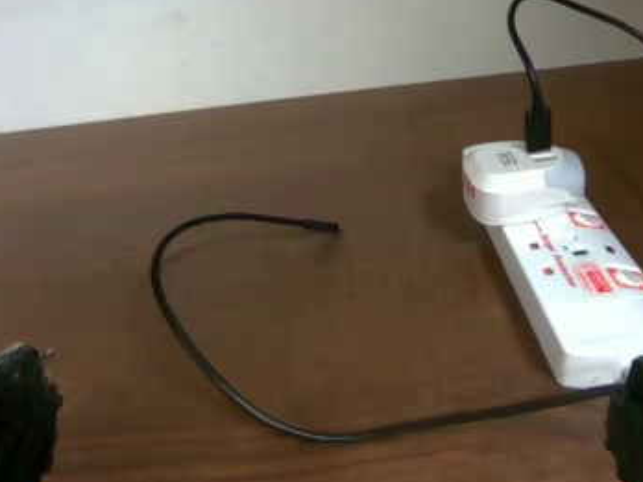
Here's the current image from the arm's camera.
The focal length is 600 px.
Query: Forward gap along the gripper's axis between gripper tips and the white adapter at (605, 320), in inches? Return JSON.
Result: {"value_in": 6.4}
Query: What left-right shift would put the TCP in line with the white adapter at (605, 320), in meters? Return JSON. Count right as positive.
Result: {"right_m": 0.129}
